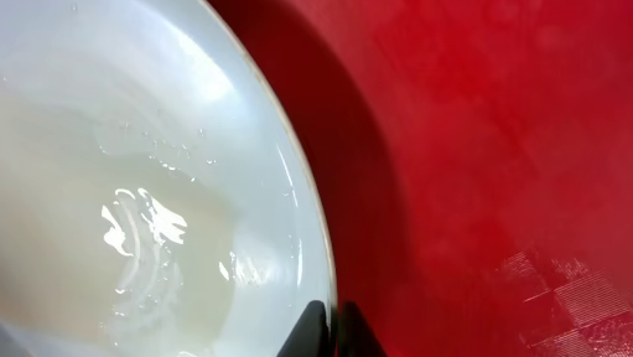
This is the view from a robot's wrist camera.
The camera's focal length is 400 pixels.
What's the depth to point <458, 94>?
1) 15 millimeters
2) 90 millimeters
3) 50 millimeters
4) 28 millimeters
2) 90 millimeters
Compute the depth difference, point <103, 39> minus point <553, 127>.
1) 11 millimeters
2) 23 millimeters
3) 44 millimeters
2) 23 millimeters
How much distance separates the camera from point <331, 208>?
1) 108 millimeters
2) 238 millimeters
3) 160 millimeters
1) 108 millimeters
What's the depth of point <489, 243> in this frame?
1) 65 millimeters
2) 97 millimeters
2) 97 millimeters
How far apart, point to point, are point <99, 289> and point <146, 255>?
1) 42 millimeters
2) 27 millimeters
2) 27 millimeters
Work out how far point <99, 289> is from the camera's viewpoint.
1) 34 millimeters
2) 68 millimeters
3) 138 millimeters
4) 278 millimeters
3) 138 millimeters
